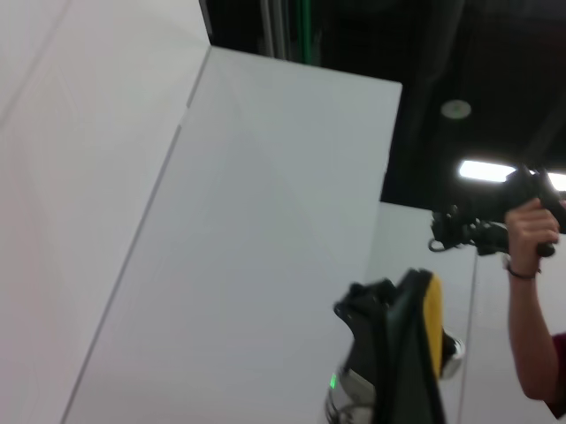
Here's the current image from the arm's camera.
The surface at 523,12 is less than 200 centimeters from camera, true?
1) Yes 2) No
2
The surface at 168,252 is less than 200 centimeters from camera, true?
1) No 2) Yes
2
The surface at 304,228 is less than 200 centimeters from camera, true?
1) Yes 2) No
1
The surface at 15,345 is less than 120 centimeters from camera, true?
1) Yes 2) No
1
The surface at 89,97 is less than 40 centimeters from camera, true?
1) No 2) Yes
1
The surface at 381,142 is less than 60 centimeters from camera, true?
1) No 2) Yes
1
